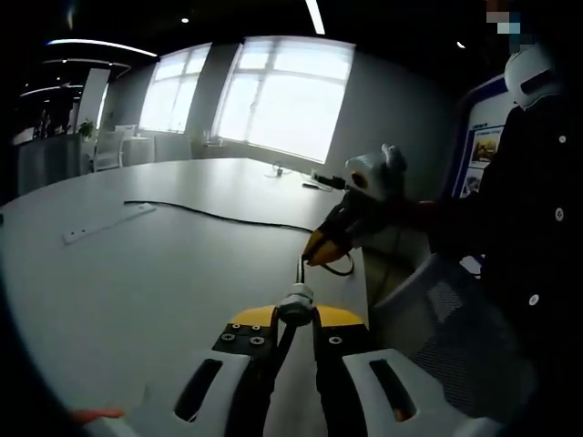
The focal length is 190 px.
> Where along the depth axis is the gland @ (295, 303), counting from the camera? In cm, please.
Roughly 11.0 centimetres.
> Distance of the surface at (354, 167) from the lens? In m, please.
0.247 metres from the camera.
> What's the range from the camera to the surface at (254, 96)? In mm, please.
Somewhere near 2324 millimetres.
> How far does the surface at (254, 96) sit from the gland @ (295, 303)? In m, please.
Estimated: 2.937 metres.
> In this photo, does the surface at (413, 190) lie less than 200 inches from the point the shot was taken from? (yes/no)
yes
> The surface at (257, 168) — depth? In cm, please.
I'd say 147.7 centimetres.
